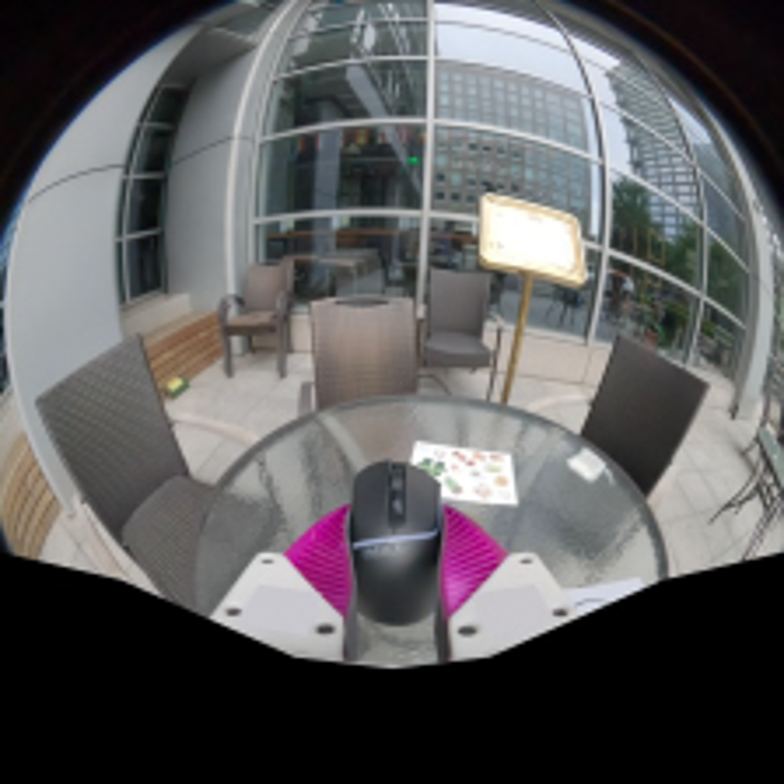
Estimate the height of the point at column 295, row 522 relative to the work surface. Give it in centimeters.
About 0.0 cm.
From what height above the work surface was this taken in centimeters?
About 42.2 cm.
